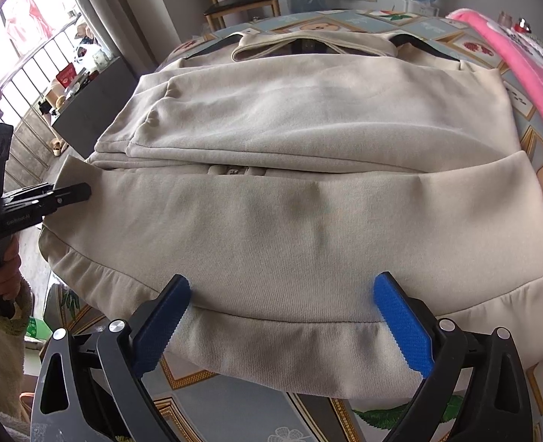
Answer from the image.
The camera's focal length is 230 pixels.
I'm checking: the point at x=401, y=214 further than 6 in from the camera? No
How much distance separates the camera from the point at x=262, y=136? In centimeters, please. 14.6
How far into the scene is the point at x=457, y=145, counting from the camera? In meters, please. 0.109
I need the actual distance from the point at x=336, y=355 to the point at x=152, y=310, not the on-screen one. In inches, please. 3.2
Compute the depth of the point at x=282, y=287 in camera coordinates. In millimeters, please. 108
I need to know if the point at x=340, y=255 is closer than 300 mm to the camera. Yes
